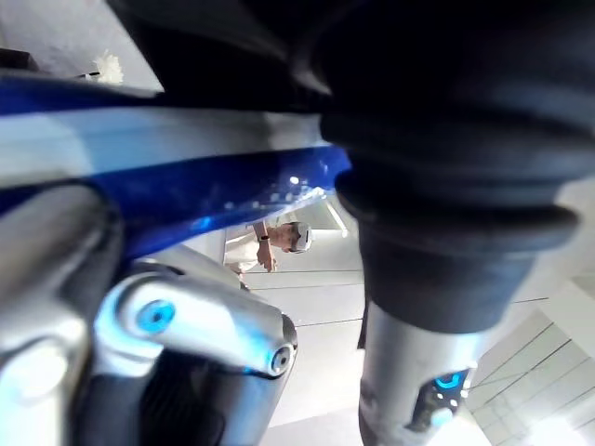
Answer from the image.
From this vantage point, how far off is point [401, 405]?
11.7 cm

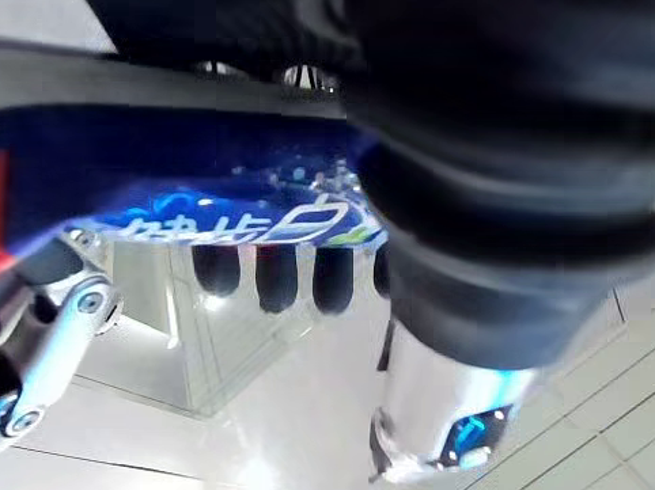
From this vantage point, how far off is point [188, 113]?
10.1 cm

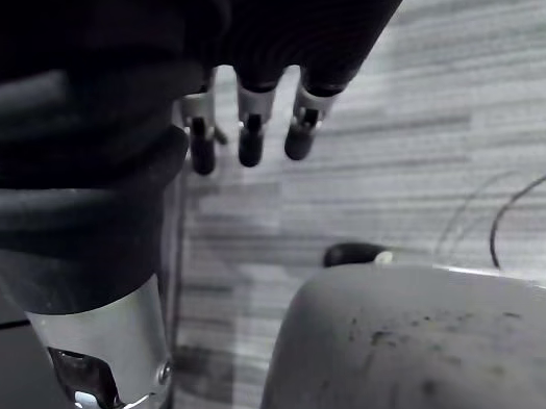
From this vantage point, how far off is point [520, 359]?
9.6 cm

